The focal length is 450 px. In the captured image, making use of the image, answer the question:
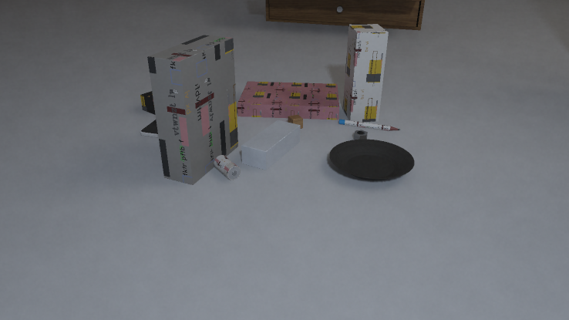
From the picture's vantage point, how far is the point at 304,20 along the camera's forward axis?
189.7 cm

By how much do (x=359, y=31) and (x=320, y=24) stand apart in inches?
41.33

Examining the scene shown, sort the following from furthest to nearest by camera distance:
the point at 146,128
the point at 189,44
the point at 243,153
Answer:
the point at 146,128, the point at 243,153, the point at 189,44

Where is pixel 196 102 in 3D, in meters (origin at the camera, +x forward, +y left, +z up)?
(0.709, 0.141, 0.091)

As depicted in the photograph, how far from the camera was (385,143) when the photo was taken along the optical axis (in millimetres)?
849

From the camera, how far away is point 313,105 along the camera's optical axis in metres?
0.990

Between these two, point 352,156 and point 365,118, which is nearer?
point 352,156

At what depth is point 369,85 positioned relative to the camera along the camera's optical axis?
94.7cm

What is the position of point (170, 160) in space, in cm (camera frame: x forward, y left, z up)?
(74.5, 19.2, 0.0)

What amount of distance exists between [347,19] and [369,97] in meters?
1.000

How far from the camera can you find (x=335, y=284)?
0.550 m

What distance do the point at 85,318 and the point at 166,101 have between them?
333mm

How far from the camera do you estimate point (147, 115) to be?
39.95 inches

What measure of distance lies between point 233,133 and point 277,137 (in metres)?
0.086

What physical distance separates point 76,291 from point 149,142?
0.406 m

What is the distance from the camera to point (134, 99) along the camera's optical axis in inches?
43.50

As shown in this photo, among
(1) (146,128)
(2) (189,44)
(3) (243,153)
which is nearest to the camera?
(2) (189,44)

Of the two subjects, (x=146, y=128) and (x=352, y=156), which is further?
(x=146, y=128)

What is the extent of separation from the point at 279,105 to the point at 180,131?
1.089 ft

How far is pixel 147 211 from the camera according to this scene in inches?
26.89

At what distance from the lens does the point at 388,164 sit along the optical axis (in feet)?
2.655

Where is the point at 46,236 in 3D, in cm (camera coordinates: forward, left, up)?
(62.9, 33.6, -10.8)
